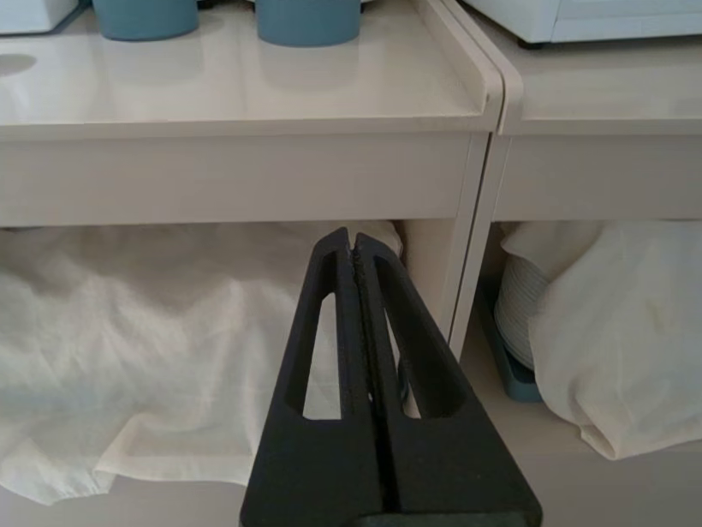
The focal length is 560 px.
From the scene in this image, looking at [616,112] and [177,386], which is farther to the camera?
[177,386]

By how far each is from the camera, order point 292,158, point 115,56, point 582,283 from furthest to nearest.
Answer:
1. point 582,283
2. point 115,56
3. point 292,158

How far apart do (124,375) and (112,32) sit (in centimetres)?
44.8

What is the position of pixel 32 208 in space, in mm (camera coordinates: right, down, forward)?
(-294, -51, 487)

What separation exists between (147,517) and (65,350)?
0.993ft

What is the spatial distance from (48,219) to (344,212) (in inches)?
10.97

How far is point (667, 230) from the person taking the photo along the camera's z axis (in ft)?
2.275

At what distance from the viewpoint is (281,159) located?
1.562 ft

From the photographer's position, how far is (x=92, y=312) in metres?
0.713

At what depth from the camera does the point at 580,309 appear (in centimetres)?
73.6

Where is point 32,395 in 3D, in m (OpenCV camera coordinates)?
(-0.457, 0.189, 0.748)

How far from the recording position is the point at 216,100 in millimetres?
483

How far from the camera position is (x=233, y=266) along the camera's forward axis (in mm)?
732

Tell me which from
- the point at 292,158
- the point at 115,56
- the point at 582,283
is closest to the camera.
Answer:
the point at 292,158

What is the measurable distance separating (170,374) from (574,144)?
0.571 metres

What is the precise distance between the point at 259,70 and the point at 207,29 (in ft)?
0.538

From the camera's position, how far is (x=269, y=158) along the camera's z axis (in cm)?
47.4

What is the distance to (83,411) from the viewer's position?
0.773 meters

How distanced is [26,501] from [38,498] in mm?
66

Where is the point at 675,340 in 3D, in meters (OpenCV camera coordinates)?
(0.431, 0.103, 0.770)

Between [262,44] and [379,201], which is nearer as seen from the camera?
[379,201]

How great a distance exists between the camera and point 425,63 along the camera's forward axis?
0.564 metres

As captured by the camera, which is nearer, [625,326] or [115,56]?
[115,56]
